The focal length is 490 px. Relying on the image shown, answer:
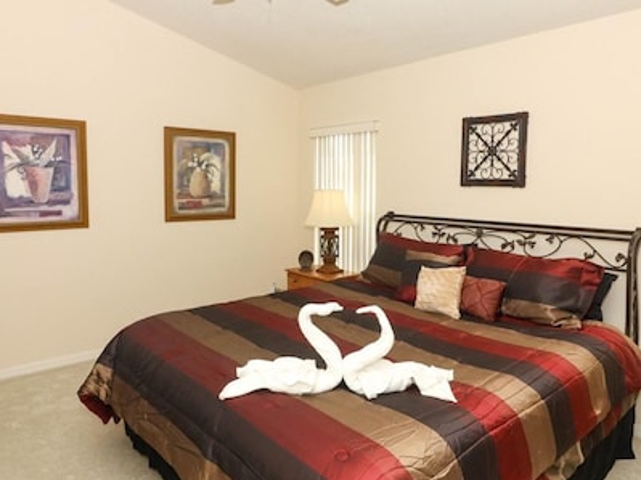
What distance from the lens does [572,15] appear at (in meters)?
2.72

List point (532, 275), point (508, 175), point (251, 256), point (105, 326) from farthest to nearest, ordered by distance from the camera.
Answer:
point (251, 256), point (105, 326), point (508, 175), point (532, 275)

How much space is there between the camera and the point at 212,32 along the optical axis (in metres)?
3.99

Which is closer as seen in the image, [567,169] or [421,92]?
[567,169]

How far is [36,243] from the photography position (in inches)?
148

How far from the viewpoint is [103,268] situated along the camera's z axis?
160 inches

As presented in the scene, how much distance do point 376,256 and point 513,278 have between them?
1.07 meters

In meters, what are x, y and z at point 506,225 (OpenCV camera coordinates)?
(1.27, -0.10, 3.27)

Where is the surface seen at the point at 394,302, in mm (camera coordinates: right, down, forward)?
(465, 384, 3057)

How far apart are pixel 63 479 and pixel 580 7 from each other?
144 inches

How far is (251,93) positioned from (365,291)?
2.40 metres

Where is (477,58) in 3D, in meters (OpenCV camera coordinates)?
(1.11, -1.28, 3.33)

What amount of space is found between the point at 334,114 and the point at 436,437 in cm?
355

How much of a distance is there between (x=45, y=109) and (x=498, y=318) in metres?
3.44

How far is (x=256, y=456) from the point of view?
1597mm

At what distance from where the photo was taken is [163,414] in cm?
211

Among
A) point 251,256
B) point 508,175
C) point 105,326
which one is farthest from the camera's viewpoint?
point 251,256

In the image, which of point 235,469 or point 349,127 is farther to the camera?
point 349,127

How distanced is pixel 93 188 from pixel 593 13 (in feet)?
12.0

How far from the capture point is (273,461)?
5.03ft

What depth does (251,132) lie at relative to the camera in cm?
472

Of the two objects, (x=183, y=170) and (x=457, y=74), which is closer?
(x=457, y=74)

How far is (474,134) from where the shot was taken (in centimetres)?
339
